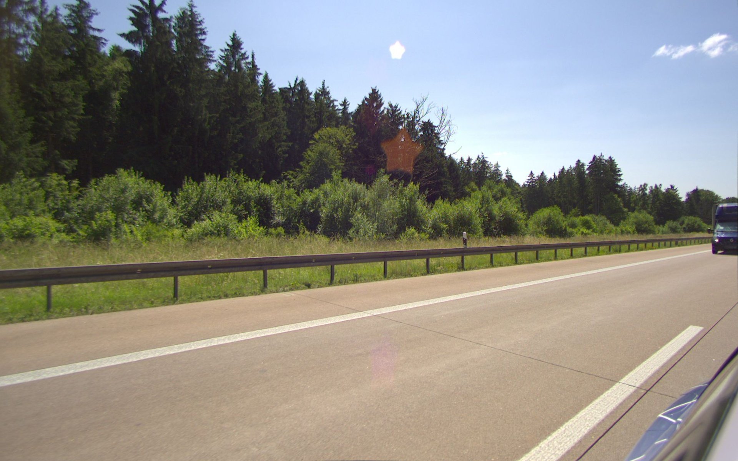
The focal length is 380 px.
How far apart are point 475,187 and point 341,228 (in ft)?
143

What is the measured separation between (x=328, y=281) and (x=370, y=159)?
51136 millimetres

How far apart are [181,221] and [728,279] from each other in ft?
103

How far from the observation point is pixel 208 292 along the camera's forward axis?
8.50 m

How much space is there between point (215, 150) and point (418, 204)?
22517mm

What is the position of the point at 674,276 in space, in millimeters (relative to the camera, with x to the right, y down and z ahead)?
(9535, 1491, 11727)

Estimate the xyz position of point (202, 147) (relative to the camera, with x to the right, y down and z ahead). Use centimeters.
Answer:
(-1667, -777, 3936)

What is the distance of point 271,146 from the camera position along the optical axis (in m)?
52.0

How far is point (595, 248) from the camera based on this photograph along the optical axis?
26.2 metres

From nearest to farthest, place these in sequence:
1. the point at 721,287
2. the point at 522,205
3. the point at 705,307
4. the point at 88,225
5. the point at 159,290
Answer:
the point at 705,307 < the point at 159,290 < the point at 721,287 < the point at 88,225 < the point at 522,205

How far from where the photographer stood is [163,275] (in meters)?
7.62

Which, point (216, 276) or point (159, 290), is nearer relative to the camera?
point (159, 290)

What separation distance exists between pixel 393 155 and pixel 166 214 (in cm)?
3930

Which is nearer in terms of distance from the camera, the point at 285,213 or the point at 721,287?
the point at 721,287

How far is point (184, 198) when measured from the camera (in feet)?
99.9

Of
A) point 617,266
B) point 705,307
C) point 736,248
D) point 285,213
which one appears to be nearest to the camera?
point 705,307

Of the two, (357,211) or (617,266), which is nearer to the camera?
(617,266)

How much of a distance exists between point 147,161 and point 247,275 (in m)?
33.4

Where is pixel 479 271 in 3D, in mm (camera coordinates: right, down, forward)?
(3815, 1453, 12586)

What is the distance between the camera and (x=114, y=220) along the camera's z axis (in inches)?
900

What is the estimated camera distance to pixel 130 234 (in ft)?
69.3

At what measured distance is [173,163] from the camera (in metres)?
38.5

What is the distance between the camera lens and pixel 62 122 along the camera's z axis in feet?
112
